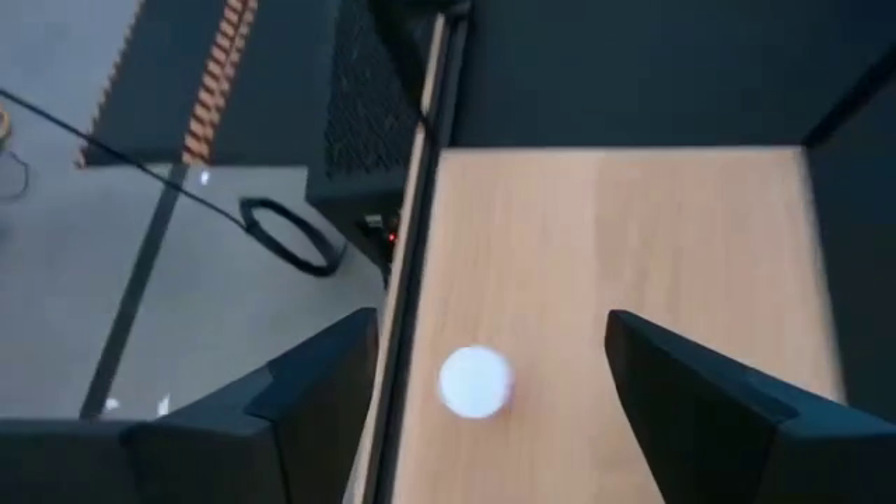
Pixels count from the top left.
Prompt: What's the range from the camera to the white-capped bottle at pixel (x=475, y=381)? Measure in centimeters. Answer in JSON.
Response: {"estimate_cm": 17.2}

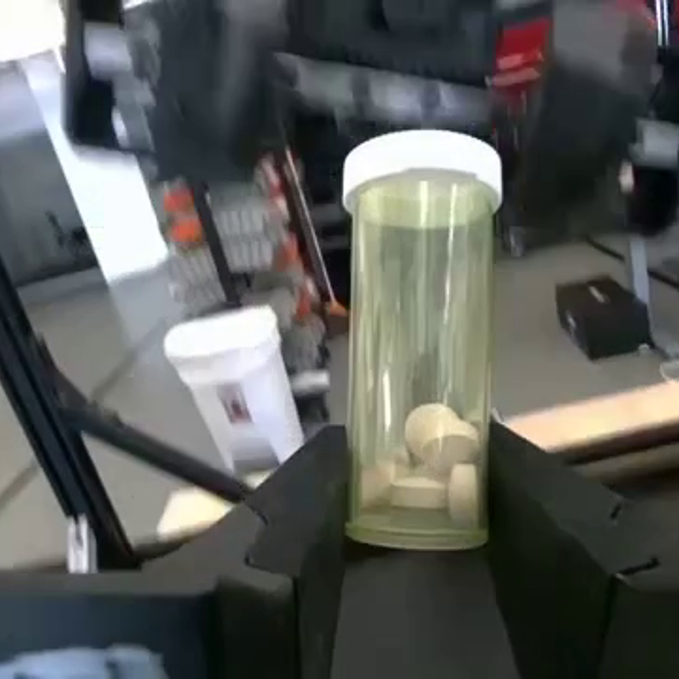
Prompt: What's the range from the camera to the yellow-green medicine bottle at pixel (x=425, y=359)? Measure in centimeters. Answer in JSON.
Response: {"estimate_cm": 9.9}

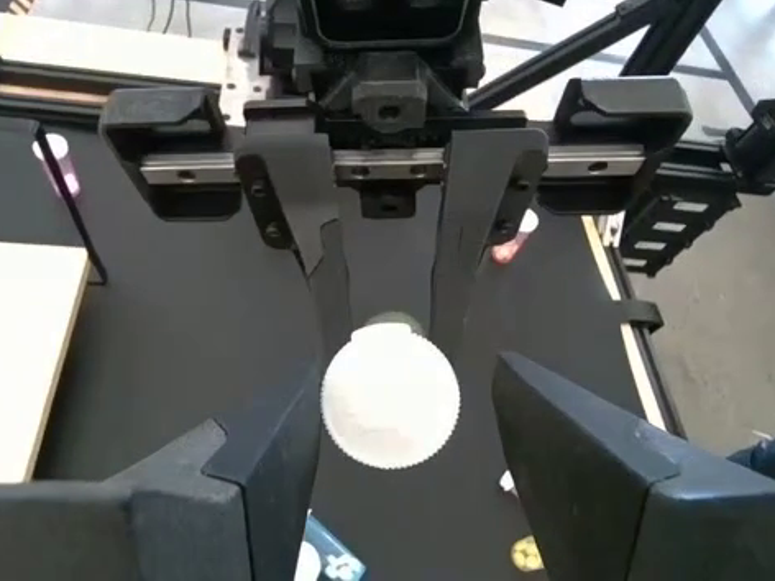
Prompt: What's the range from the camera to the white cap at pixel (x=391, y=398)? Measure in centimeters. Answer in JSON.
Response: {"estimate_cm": 9.7}

